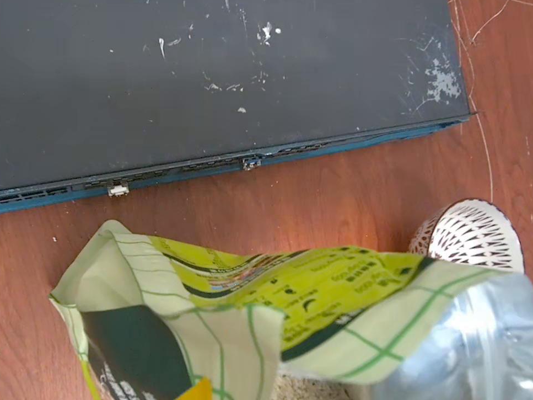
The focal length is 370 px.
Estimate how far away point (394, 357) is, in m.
0.093
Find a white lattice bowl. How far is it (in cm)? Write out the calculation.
Pixel: (468, 234)
Edge pixels: (422, 224), (519, 238)
Apparent size = √((519 − 422)² + (238 − 224)²) = 98 px
Physical size ≈ 9.1 cm
Distance = focal length × physical size / apparent size = 370 × 9.1 / 98 = 34.4 cm
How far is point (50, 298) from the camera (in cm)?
24.9
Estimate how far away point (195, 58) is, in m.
0.255
